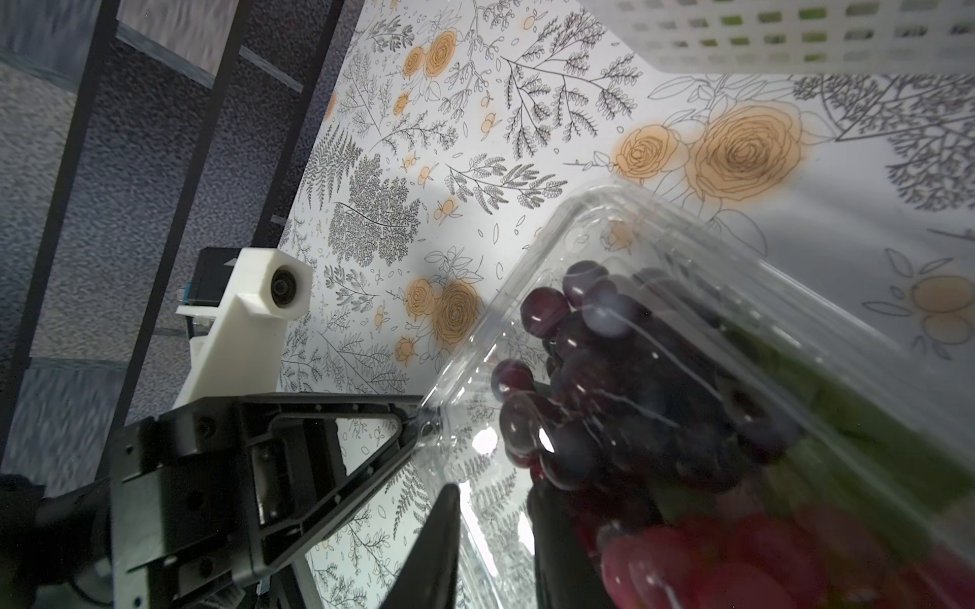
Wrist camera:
required lateral move for the filled container at [607, 226]:
Right.
approach-axis distance from the gripper tips to the filled container at [607, 226]:
4.5 inches.
wrist-cam vertical offset from the gripper axis to the filled container at [607, 226]:
1.7 inches up.
